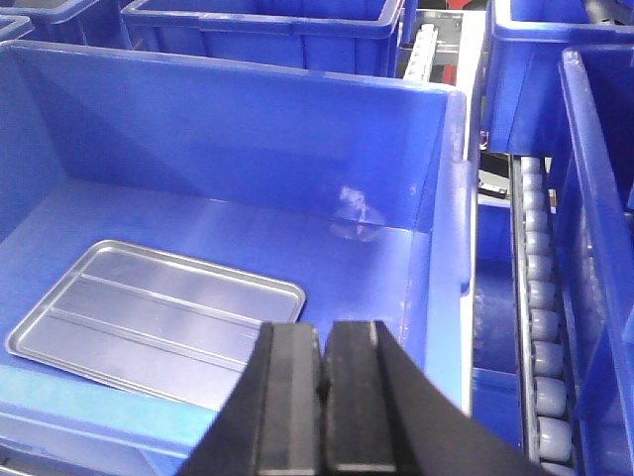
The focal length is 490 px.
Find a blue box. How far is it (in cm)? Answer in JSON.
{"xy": [531, 30], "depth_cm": 53.1}
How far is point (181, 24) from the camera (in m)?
0.646
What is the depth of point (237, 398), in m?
0.088
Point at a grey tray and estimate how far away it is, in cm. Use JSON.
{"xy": [137, 317], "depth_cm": 46.6}
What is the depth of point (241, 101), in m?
0.497
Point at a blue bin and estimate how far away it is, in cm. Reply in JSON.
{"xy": [342, 37], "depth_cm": 59.9}
